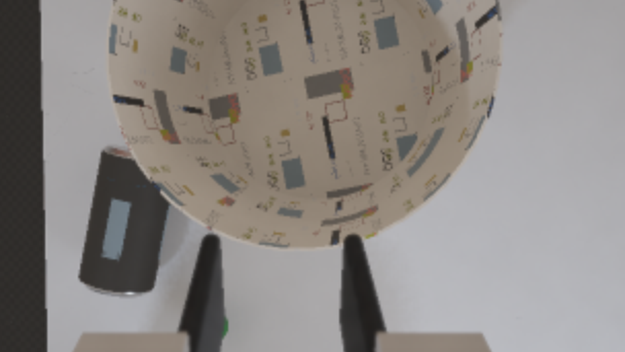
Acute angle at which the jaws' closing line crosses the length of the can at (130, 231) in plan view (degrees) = 78
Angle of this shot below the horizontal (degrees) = 84
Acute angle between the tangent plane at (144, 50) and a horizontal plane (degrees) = 83
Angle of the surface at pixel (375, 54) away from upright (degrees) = 90
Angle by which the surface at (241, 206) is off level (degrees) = 83
